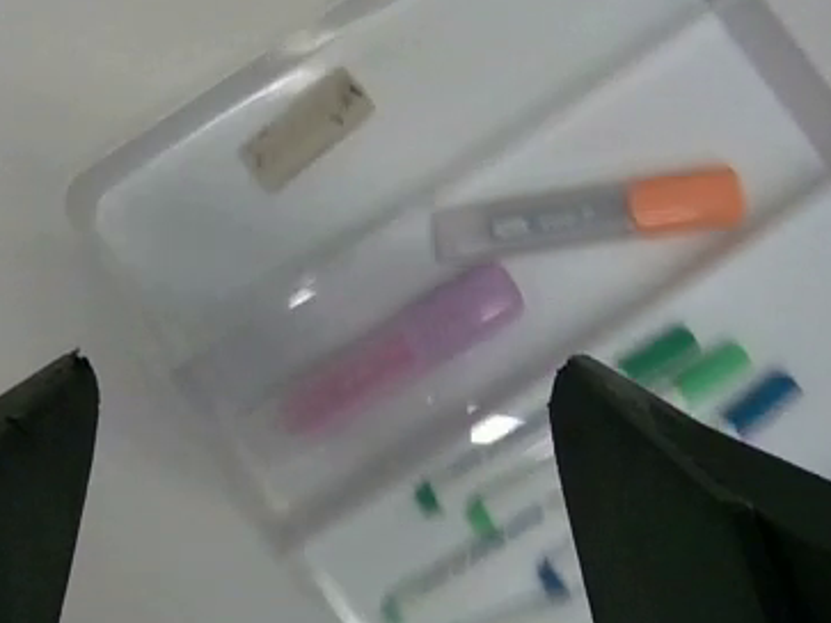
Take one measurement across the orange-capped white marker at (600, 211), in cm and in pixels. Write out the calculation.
Actual size ≈ 12.1 cm
Edge pixels: (433, 233), (742, 194)
Size in the image = √((742 - 433)² + (233 - 194)²) = 311 px
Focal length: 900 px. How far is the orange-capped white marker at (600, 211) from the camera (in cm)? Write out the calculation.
Depth = focal length · actual size / size in the image = 900 · 12.1 / 311 = 35.0 cm
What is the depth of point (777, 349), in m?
0.349
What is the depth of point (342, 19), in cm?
36.9
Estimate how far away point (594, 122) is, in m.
0.362
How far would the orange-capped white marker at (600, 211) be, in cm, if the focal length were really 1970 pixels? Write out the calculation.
Depth = focal length · actual size / size in the image = 1970 · 12.1 / 311 = 76.6 cm
